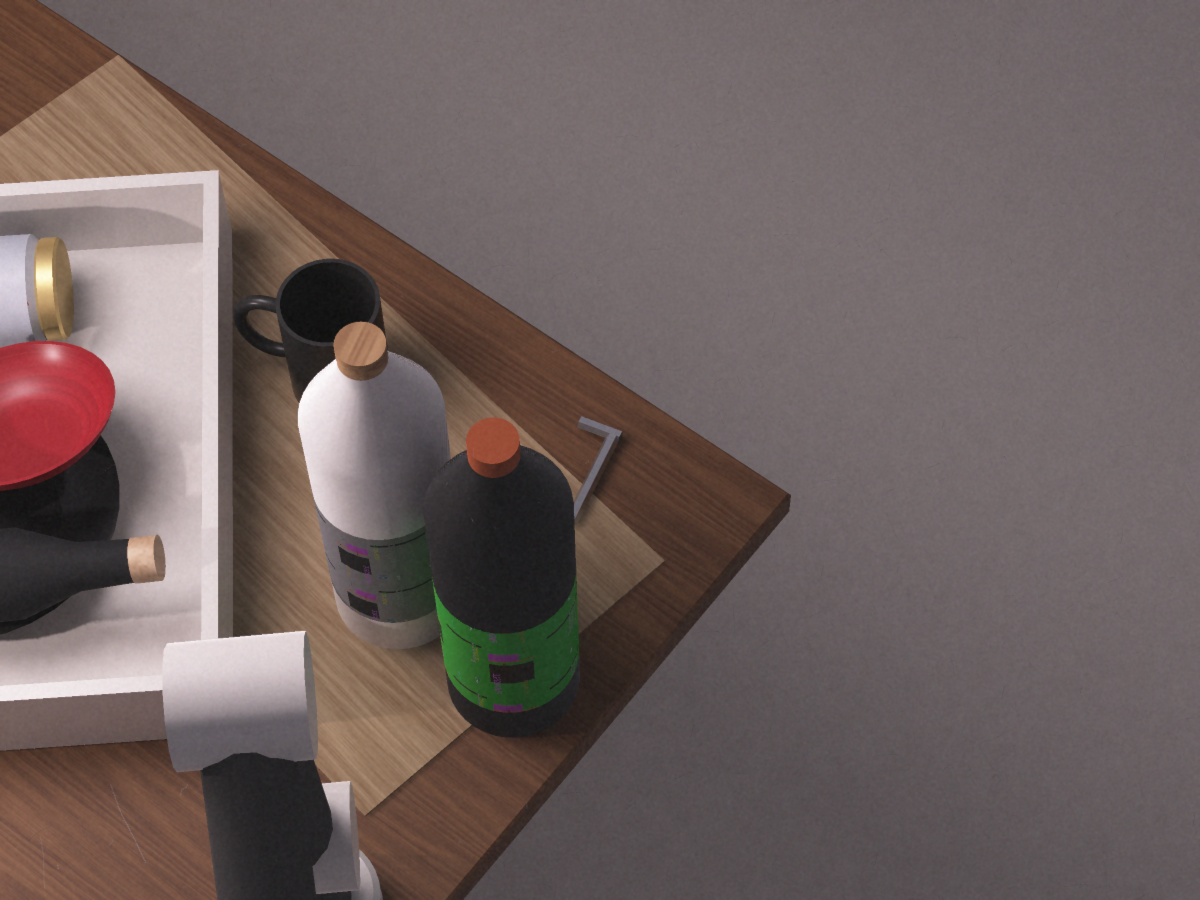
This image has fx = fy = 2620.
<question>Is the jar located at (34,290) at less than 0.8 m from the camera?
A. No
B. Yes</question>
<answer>A</answer>
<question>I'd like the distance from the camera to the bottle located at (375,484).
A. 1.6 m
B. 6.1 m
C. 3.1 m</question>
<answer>A</answer>
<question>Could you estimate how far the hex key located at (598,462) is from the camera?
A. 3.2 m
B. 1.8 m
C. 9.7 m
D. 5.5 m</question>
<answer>B</answer>
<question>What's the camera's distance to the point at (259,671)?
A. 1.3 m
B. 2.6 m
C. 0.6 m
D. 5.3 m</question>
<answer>A</answer>
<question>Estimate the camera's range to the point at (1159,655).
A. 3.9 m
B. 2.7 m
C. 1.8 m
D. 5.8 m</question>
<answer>B</answer>
